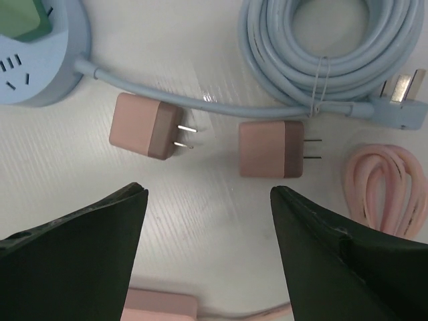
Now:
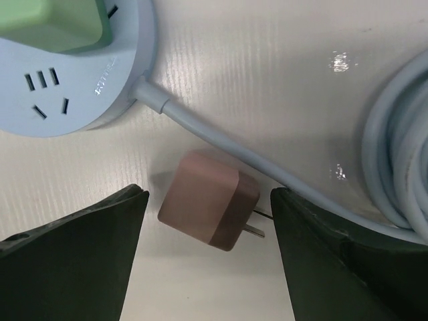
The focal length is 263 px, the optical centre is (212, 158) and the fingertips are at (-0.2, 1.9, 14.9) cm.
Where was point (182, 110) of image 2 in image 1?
[112, 74]
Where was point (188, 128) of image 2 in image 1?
[117, 83]
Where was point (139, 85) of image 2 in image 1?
[77, 60]
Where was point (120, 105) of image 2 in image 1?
[68, 78]
